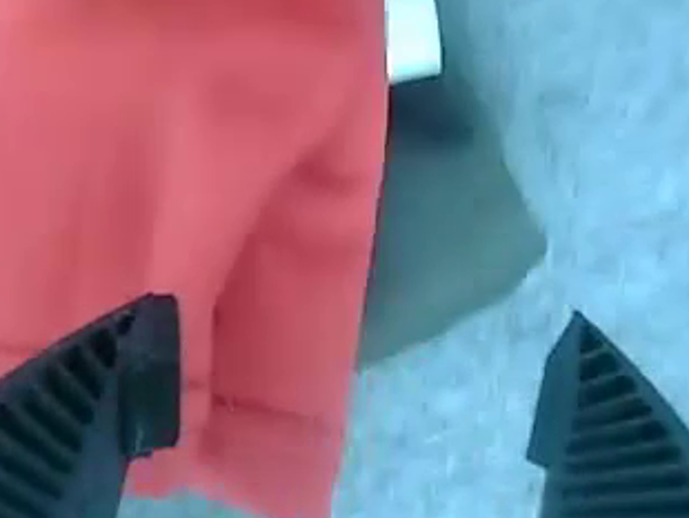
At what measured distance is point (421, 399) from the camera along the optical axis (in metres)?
0.23

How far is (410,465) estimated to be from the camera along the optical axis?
230mm

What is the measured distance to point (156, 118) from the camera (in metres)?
0.18

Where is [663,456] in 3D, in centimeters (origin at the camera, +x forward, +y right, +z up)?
(10.5, 3.1, -1.9)

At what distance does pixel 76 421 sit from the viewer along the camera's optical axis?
0.347 feet

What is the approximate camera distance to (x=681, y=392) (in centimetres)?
23.3

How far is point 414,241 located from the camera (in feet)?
0.61

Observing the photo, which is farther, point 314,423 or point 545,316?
point 545,316

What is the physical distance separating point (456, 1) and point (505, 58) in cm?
1.6

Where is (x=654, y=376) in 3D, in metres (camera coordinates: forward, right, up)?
(0.232, 0.067, -0.025)

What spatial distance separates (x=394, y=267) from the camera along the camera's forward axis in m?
0.19

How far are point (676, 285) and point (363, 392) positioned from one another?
72 millimetres

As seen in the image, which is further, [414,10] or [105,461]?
[414,10]

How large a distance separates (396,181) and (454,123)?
0.049 ft

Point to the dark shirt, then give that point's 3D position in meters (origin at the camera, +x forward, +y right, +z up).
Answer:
[447,216], at (0.185, 0.019, 0.008)

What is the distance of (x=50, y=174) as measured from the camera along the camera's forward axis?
18.0cm

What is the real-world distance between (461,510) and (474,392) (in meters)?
0.03

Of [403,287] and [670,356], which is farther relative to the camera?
[670,356]
